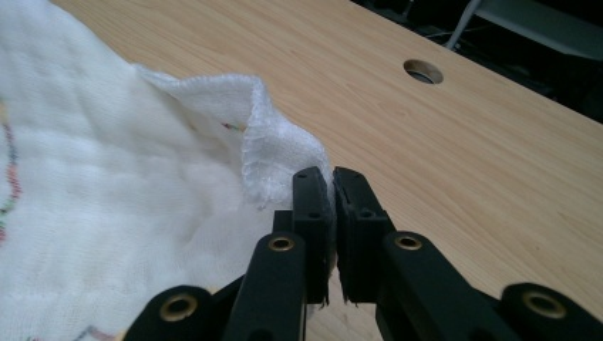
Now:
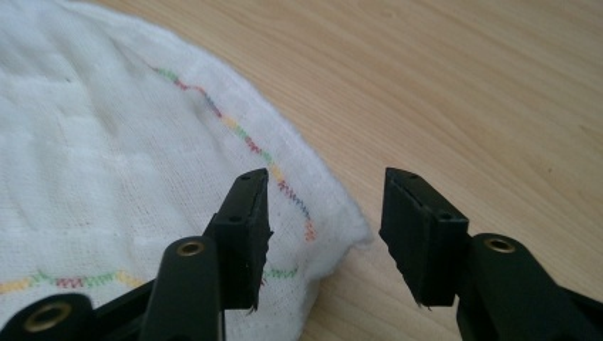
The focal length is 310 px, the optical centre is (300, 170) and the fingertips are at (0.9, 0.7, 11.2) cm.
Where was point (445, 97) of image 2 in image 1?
[450, 183]
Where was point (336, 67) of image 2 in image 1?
[364, 155]
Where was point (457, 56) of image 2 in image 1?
[457, 150]
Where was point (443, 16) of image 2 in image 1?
[444, 117]
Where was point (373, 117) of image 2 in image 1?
[394, 197]
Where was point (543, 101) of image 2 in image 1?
[528, 190]
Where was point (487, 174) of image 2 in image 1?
[487, 248]
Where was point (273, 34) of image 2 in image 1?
[314, 126]
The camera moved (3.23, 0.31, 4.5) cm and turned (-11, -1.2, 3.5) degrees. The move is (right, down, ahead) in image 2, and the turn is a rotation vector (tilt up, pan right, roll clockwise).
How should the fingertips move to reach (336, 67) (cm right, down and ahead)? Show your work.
Match in image 1: (364, 155)
Lens distortion: small
With the camera's turn undone = (364, 155) rotated by (11, 1.2, -3.5) degrees = (370, 90)
Disparity in x = 370 − 336 = 34 px
Pixels from centre = 370 − 300 = 70 px
Depth = (focal length × move right − pixels from centre × move ahead) ÷ disparity = (310 × 3.23 − 70 × 4.5) ÷ 34 = (1001.3 − 315) ÷ 34 = 686.3 ÷ 34 = 20.2 cm
Right of the camera = (x − centre x) × depth ÷ focal length = (336 − 300) × 20.2 ÷ 310 = 2.3 cm
Down from the camera = (y − centre y) × depth ÷ focal length = (67 − 170) × 20.2 ÷ 310 = -6.7 cm
Offset = (right, down, depth) − fingertips = (2.3, -6.7, 20.2) − (0.9, 0.7, 11.2) = (1.4, -7.4, 9.0) cm
Between the fingers? no
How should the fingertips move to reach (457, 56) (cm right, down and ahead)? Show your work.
Match in image 1: (457, 150)
Lens distortion: small
With the camera's turn undone = (457, 150) rotated by (11, 1.2, -3.5) degrees = (467, 78)
Disparity in y = 78 − 56 = 22 px
Pixels from centre = 78 − 170 = -92 px
Depth = (focal length × move down − pixels from centre × move ahead) ÷ disparity = (310 × 0.31 − (-92) × 4.5) ÷ 22 = (96.1 − (-414)) ÷ 22 = 510.1 ÷ 22 = 23.2 cm
Right of the camera = (x − centre x) × depth ÷ focal length = (457 − 300) × 23.2 ÷ 310 = 11.7 cm
Down from the camera = (y − centre y) × depth ÷ focal length = (56 − 170) × 23.2 ÷ 310 = -8.5 cm
Offset = (right, down, depth) − fingertips = (11.7, -8.5, 23.2) − (0.9, 0.7, 11.2) = (10.8, -9.2, 12.0) cm
Between the fingers? no
